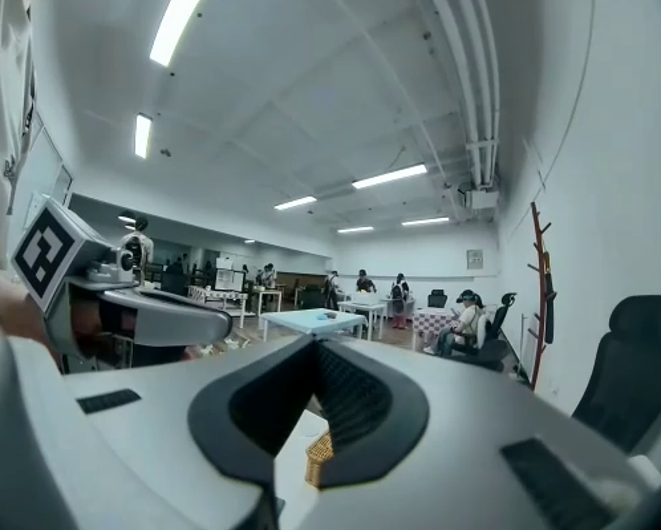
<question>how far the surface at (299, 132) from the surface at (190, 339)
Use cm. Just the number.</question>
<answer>355.1</answer>
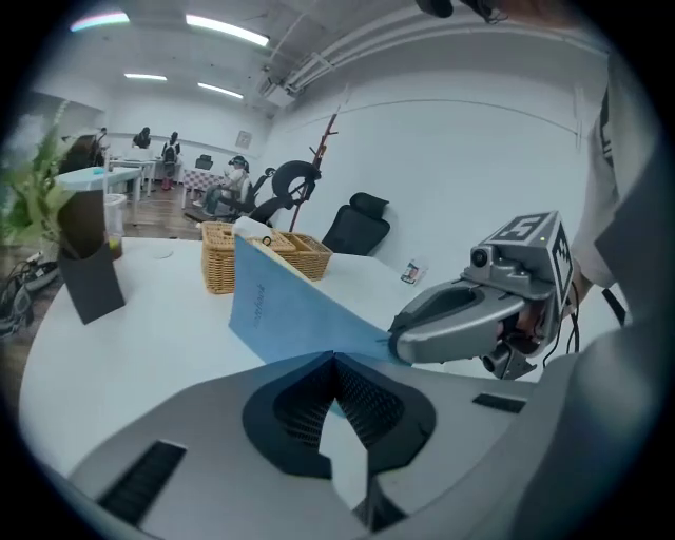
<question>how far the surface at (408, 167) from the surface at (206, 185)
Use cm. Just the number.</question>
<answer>323.7</answer>
